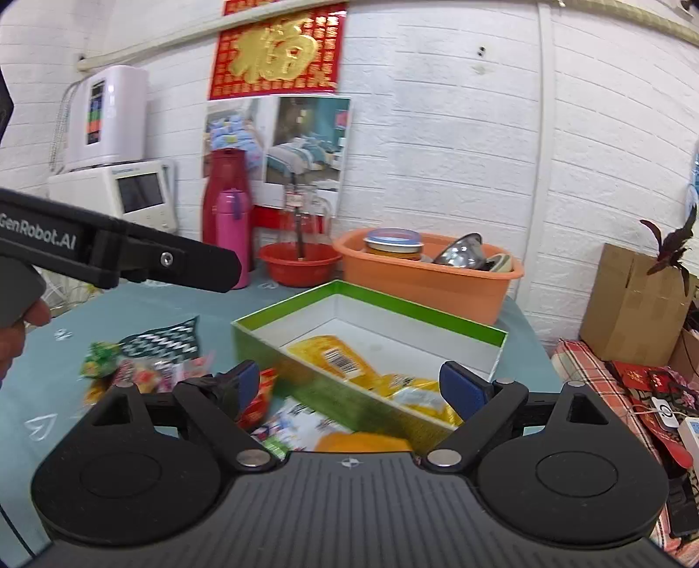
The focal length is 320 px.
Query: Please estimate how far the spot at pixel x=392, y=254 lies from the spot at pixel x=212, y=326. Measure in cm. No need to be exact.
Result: The real-world distance between the spot at pixel x=392, y=254 and the spot at pixel x=212, y=326 is approximately 32cm.
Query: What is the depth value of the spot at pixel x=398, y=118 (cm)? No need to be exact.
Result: The spot at pixel x=398, y=118 lies at roughly 64cm from the camera.
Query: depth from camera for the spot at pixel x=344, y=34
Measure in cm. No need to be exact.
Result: The spot at pixel x=344, y=34 is at a depth of 60cm.
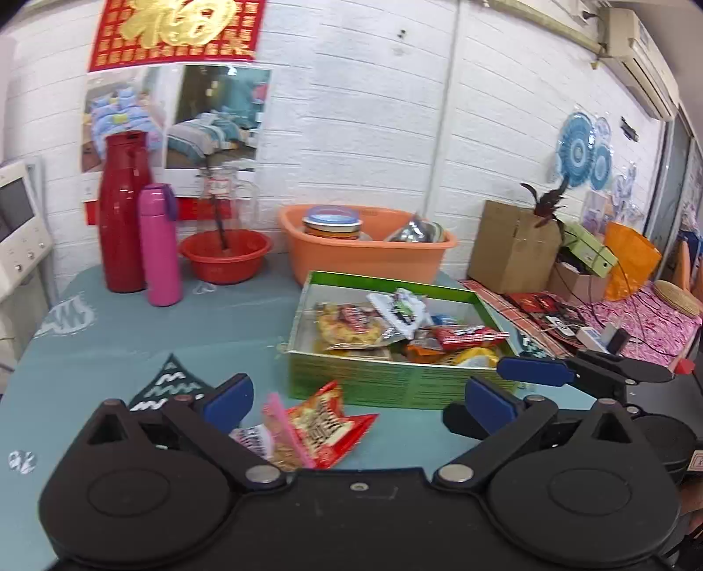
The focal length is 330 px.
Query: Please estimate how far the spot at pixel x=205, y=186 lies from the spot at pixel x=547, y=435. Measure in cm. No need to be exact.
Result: The real-world distance between the spot at pixel x=205, y=186 and the spot at pixel x=547, y=435 is approximately 59cm.
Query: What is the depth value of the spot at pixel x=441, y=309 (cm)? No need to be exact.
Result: The spot at pixel x=441, y=309 lies at roughly 53cm from the camera.
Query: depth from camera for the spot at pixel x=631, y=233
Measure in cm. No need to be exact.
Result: The spot at pixel x=631, y=233 is at a depth of 98cm.
